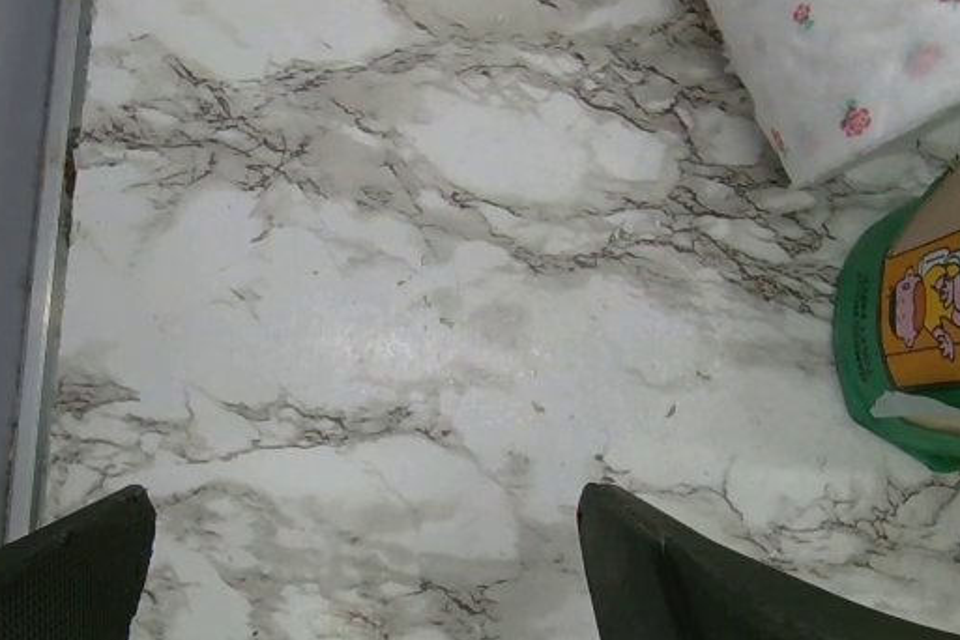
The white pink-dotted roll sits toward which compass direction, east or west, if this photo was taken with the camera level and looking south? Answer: west
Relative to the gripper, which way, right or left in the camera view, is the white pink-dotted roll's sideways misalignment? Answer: right
